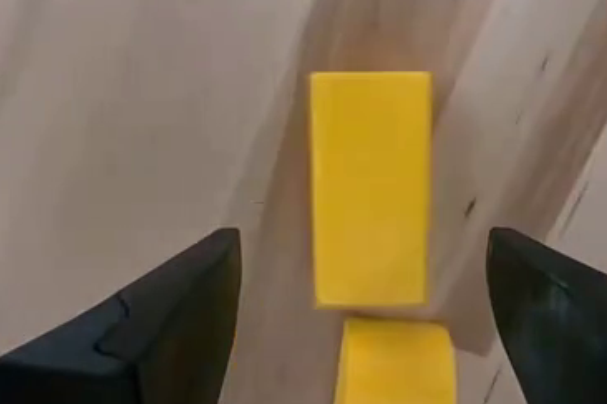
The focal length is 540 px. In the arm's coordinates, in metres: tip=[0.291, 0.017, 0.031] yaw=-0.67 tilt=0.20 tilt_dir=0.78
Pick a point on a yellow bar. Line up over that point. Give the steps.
Yellow bar: pixel (372, 186)
Spot straight below the gripper: (359, 223)
Gap right in the image ≈ 0.004 m
Gap up in the image ≈ 0.010 m
Image right, in the arm's axes = (cos(yaw), sin(yaw)) = (cos(-0.67), sin(-0.67)) = (0.784, -0.621)
Image up, in the arm's axes = (-sin(yaw), cos(yaw)) = (0.621, 0.784)
Move = gap right × image right + gap up × image up = 0.004 × (0.784, -0.621) + 0.010 × (0.621, 0.784) = (0.009, 0.005) m
Goal = tip + move = (0.291, 0.017) + (0.009, 0.005) = (0.300, 0.022) m
Length of the move = √(0.009² + 0.005²) = 0.010 m
Lined up to begin with (within 0.02 m)? 0.010 < 0.02, so yes
